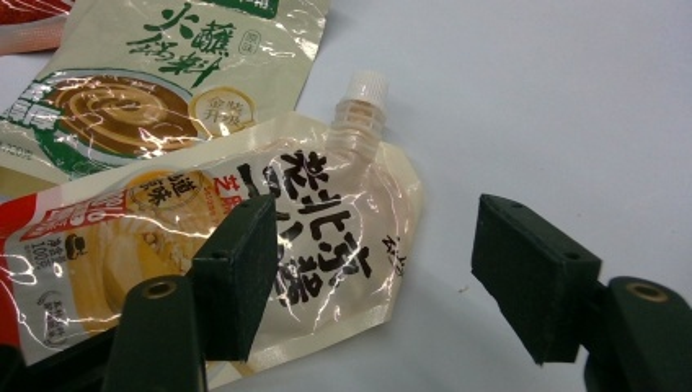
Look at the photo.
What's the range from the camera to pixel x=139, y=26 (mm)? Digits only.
179
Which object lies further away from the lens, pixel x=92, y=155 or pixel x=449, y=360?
pixel x=92, y=155
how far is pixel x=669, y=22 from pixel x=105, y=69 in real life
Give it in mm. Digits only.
319
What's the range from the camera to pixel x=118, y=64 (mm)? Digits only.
159
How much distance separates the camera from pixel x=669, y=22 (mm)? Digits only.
220
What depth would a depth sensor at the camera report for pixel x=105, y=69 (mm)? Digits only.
156
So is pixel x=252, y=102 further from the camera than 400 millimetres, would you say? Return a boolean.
False
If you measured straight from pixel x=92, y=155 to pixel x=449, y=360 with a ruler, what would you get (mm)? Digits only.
158
